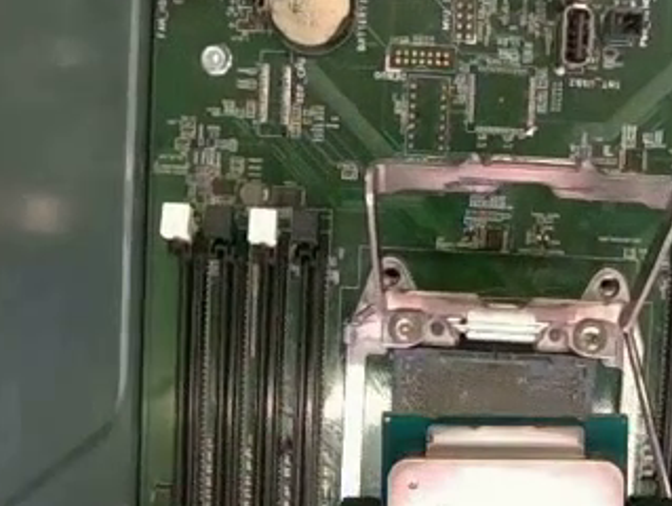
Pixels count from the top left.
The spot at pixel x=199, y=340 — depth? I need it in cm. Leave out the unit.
22.2
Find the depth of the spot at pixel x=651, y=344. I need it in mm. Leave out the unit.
209
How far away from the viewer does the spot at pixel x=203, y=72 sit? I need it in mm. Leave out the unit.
218
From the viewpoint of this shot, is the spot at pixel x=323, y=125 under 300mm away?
Yes.
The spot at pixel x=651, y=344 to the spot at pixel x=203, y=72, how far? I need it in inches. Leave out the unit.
5.3
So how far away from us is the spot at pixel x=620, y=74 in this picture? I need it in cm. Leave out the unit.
20.4
